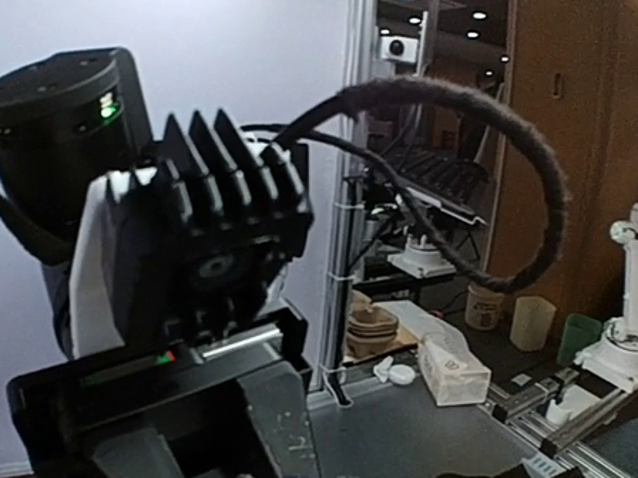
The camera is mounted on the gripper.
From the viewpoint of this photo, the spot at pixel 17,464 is 21 in away.
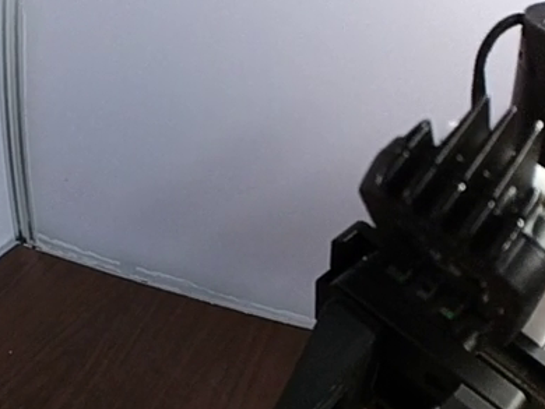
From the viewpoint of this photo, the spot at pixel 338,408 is 5 in away.
